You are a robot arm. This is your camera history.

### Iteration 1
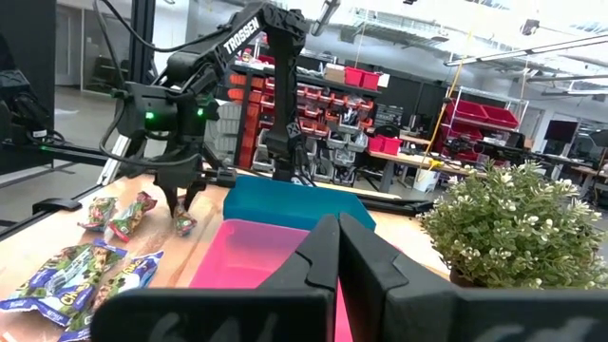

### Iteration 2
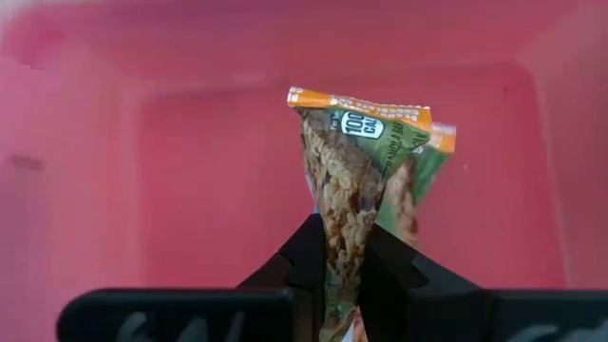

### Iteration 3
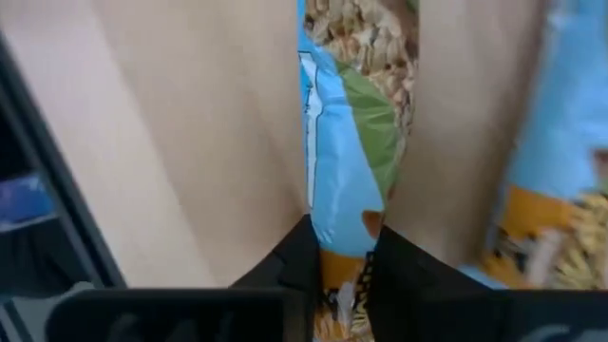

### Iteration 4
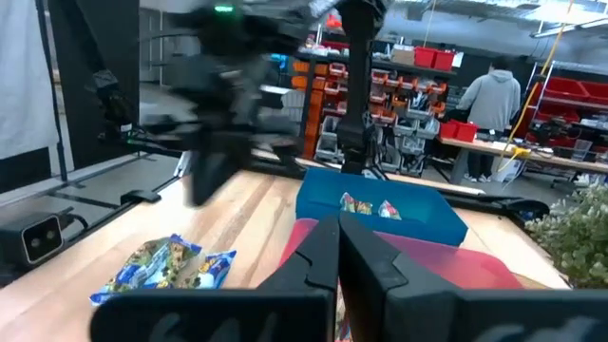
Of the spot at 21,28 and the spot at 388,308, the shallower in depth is the spot at 388,308.
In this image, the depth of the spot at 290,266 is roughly seven centimetres.
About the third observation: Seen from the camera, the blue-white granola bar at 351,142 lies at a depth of seven centimetres.
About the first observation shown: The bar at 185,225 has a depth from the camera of fifty centimetres.
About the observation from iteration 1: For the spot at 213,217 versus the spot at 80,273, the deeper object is the spot at 213,217.
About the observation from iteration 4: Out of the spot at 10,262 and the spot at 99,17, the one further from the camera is the spot at 99,17.
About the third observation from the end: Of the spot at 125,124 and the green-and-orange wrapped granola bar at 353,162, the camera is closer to the green-and-orange wrapped granola bar at 353,162.
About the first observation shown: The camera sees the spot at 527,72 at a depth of four hundred thirty-one centimetres.
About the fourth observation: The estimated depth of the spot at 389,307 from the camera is six centimetres.
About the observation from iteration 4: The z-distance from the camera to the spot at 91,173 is two hundred forty-four centimetres.
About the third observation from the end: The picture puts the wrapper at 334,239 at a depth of eight centimetres.
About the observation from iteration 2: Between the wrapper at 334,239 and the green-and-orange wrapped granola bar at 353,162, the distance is two centimetres.
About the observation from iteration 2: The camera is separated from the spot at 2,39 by seventeen centimetres.
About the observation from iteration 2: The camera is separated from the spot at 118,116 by seventeen centimetres.
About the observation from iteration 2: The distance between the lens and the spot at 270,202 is sixteen centimetres.
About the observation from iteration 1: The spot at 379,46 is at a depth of four hundred thirty-seven centimetres.
